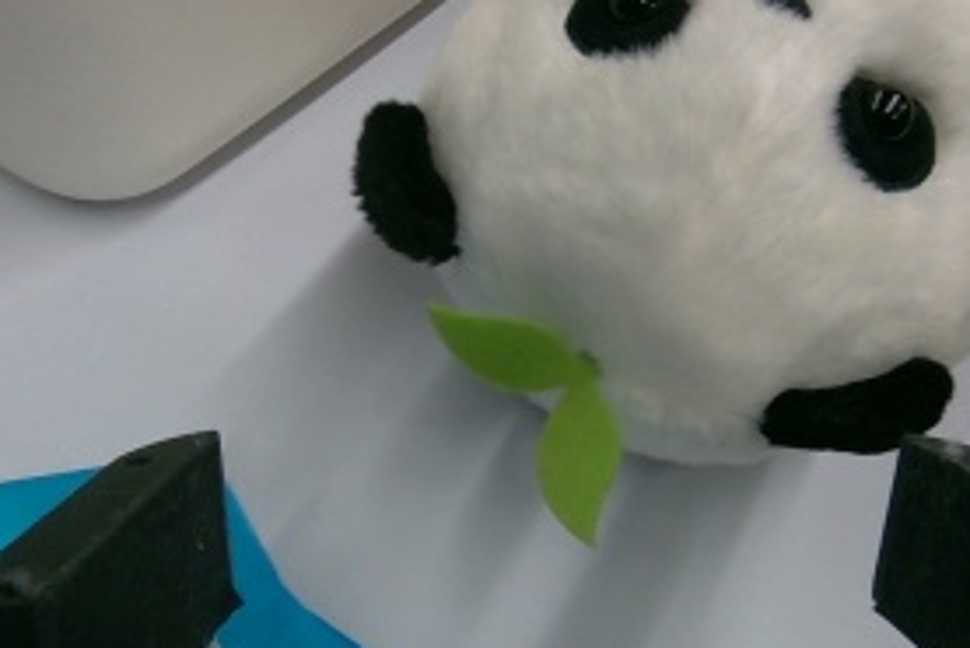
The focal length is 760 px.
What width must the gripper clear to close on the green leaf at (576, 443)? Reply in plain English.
The width of the green leaf at (576, 443) is 0.016m.
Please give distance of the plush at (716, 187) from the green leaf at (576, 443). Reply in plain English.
The plush at (716, 187) and the green leaf at (576, 443) sit about 0.054m from each other.
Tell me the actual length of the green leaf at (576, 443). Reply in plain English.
Measured end to end, the green leaf at (576, 443) is approximately 0.027m.
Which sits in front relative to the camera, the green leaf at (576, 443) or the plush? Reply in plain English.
Of the green leaf at (576, 443) and the plush, the lower depth value goes to the plush.
